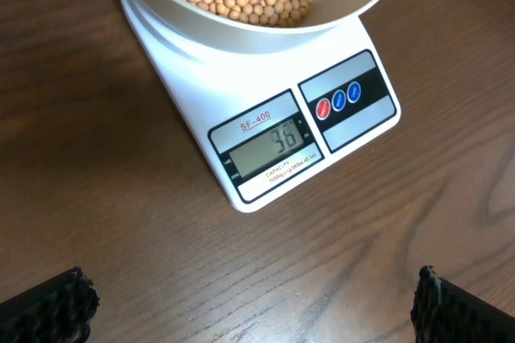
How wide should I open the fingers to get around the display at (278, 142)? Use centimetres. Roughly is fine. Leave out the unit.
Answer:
2
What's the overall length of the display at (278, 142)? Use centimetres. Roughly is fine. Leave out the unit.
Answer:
5
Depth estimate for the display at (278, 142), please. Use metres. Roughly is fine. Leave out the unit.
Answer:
0.23
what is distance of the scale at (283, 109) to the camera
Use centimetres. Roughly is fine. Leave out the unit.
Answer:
23
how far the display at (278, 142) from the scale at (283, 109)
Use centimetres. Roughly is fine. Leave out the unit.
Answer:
2
